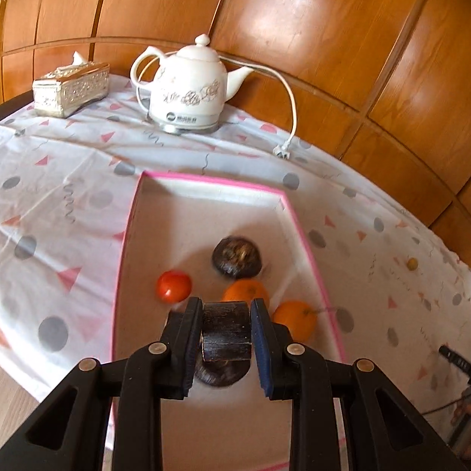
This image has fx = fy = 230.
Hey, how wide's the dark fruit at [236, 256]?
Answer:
4.8 centimetres
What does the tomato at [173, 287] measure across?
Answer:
3.0 centimetres
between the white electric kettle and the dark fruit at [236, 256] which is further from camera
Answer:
the white electric kettle
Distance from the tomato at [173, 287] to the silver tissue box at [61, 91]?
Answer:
46.3 centimetres
